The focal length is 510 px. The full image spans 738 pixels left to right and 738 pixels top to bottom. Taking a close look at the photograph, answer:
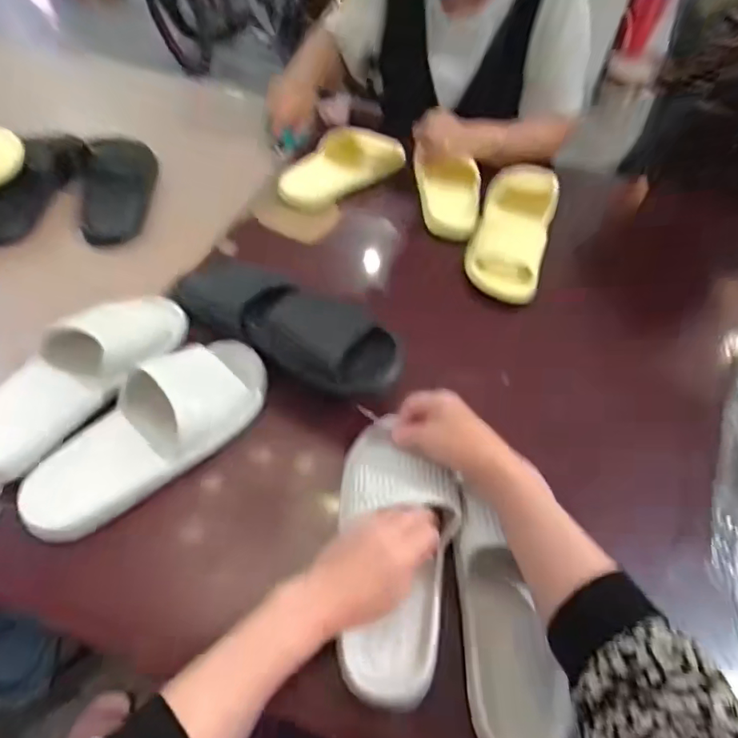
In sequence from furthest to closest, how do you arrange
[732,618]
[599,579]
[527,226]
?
1. [527,226]
2. [732,618]
3. [599,579]

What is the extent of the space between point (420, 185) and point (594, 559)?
674 mm

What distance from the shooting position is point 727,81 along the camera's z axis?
29.60 inches

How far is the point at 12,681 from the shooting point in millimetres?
902

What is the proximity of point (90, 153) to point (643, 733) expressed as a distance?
1.00m

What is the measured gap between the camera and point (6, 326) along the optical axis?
2.210 feet

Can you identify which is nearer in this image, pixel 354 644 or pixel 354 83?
pixel 354 644

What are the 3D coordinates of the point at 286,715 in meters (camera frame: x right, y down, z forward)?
(-0.076, 0.321, 0.469)

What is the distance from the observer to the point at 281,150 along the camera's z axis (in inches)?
37.16

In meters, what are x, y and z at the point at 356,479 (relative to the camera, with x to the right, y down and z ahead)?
(-0.012, 0.109, 0.499)

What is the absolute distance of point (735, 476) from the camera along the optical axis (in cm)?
53.8

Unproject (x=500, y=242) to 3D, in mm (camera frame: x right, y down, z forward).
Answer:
(190, -181, 729)

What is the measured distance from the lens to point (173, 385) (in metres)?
0.51

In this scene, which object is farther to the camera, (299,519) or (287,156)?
(287,156)

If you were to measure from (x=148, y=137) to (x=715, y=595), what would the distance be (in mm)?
1290

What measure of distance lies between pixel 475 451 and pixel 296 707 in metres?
0.29

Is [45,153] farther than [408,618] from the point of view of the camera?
Yes

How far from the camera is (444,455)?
0.46 m

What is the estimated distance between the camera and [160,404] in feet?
1.67

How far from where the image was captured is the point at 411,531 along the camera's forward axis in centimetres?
43.2

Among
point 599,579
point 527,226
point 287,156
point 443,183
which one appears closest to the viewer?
point 599,579

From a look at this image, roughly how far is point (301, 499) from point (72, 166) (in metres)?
0.66

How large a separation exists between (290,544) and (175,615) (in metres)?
0.14
